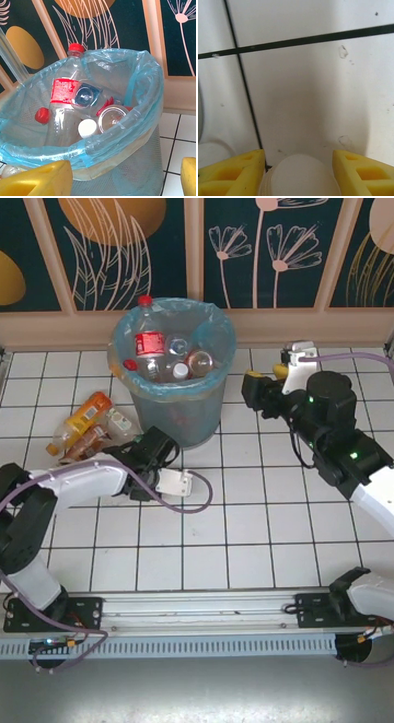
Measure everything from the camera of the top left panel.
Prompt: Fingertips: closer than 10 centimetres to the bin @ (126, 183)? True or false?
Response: False

